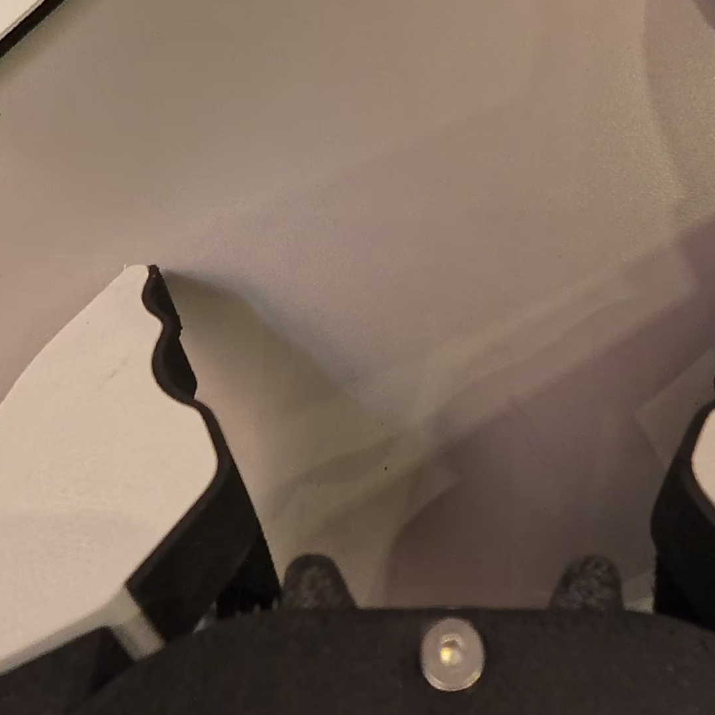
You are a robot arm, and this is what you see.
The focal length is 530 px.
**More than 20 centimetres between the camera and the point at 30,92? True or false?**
false

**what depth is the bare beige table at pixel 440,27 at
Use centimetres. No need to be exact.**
about 12 centimetres

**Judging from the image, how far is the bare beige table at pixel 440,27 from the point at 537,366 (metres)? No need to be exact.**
about 0.09 metres

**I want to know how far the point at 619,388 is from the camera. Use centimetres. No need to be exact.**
about 12 centimetres

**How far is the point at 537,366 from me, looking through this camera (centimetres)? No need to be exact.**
about 13 centimetres

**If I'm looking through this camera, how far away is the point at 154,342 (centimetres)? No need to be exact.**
about 10 centimetres

